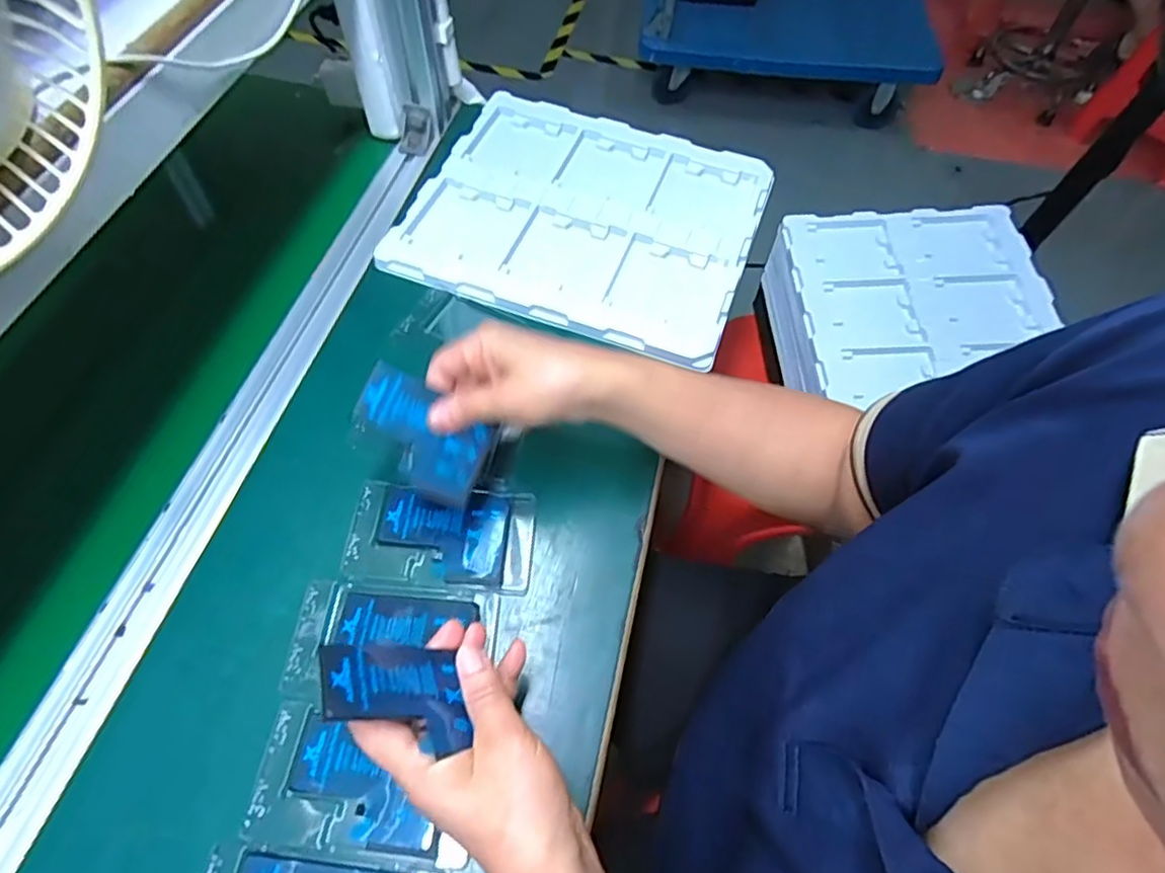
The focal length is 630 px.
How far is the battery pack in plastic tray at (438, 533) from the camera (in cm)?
45.3
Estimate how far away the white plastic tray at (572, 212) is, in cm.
62.4
